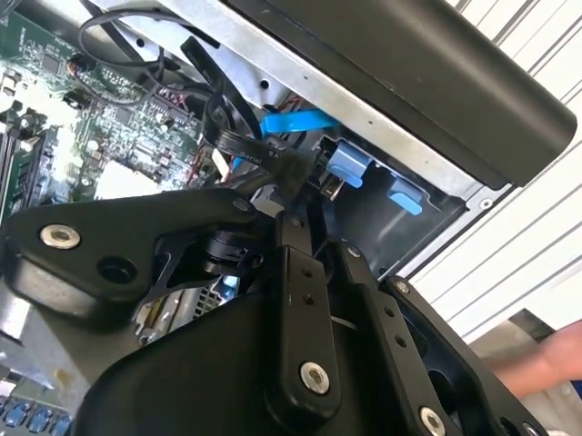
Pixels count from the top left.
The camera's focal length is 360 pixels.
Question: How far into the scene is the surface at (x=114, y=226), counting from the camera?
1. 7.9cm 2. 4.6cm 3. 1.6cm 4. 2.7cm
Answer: 1

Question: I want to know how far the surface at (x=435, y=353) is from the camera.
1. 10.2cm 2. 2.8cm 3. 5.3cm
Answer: 1

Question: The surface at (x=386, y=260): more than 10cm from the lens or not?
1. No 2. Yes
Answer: 2

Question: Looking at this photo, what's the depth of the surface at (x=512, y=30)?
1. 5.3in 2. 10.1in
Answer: 2

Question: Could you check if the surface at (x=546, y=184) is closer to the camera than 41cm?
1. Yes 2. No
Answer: 1

